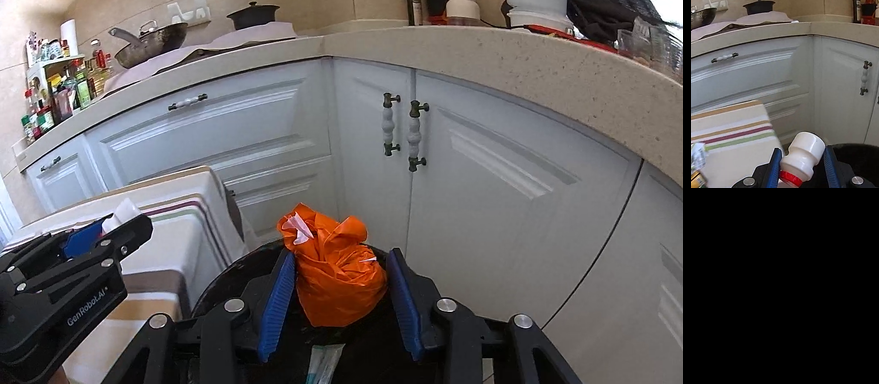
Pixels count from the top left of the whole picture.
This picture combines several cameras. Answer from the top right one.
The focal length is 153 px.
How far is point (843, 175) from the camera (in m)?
0.084
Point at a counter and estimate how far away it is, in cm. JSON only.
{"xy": [755, 31], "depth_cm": 53.9}
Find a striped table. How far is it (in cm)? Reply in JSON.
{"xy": [741, 136], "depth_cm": 26.2}
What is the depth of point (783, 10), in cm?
100.6
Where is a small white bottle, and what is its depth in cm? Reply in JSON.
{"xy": [803, 158], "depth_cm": 10.3}
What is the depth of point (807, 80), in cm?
79.4
